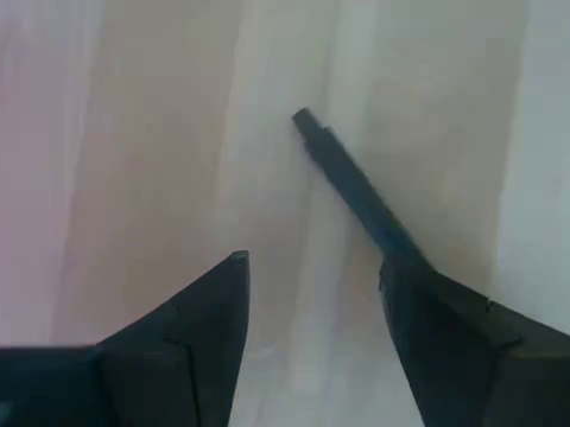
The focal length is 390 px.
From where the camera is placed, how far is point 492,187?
118mm

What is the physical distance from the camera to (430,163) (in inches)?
4.67

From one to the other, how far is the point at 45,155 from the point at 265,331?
3.58 inches

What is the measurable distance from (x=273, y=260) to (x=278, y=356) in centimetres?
3.0

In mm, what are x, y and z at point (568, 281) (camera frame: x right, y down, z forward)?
(86, 21, 117)

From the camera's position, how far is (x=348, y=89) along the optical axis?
120 millimetres

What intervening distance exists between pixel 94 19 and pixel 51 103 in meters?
0.03

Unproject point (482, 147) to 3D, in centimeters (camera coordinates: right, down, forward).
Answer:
(6.0, -2.0, 11.8)

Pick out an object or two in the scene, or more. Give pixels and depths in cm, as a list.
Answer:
- black pen (354, 189): 11.5 cm

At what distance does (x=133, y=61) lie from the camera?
0.12 m

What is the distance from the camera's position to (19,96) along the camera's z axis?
4.84 inches

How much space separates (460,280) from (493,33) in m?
0.08

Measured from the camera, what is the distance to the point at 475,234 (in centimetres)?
11.8

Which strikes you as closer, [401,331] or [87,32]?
[401,331]

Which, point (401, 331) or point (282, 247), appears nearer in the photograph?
point (401, 331)

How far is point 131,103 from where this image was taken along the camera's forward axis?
0.399 feet

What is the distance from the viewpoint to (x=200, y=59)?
0.12 meters
